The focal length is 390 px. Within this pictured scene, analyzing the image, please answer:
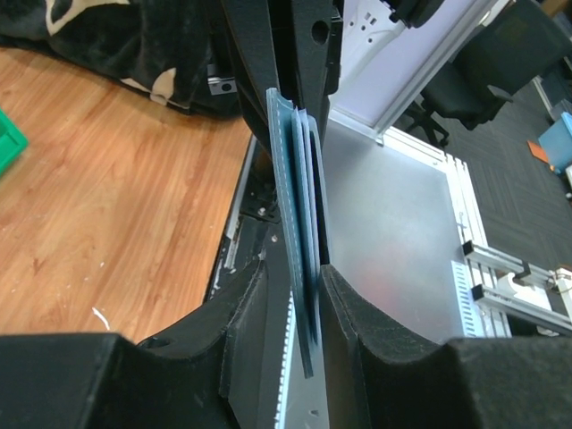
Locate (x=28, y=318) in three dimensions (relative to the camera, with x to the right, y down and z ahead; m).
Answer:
(-0.287, 0.116, 0.426)

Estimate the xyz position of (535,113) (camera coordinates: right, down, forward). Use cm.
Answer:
(276.6, -112.3, 421.3)

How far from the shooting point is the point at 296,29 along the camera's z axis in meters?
0.17

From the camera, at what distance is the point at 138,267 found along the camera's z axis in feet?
1.68

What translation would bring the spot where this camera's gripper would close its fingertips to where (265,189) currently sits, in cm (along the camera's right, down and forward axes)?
(-3.6, -6.2, 52.2)

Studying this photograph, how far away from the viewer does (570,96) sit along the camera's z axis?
426.5 cm

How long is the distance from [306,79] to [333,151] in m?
0.67

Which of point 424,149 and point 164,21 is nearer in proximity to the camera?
point 164,21

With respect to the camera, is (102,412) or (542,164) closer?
(102,412)

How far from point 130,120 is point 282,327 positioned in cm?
41.8

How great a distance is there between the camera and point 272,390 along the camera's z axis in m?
0.49

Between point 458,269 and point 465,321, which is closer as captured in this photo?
point 465,321

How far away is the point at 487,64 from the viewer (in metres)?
2.27

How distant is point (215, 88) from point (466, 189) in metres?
0.90

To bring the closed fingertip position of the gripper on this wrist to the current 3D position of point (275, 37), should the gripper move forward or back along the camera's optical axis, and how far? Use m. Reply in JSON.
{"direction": "forward", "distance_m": 0.026}

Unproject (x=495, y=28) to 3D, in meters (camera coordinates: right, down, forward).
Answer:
(1.262, -1.122, 2.297)

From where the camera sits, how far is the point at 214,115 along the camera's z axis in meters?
0.71

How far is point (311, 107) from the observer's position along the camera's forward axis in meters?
0.18

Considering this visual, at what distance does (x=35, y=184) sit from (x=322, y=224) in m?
0.50

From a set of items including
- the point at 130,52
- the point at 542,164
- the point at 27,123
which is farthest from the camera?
the point at 542,164

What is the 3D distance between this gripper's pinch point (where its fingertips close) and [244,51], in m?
0.10

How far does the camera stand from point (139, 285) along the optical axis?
0.50m

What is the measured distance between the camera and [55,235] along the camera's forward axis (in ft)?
1.60

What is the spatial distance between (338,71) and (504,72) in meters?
2.42

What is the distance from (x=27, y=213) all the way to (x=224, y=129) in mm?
358

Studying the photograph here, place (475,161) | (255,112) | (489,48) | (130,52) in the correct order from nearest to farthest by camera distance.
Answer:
(255,112) < (130,52) < (489,48) < (475,161)

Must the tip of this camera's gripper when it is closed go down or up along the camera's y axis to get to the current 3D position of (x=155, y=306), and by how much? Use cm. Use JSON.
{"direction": "down", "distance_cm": 9.7}
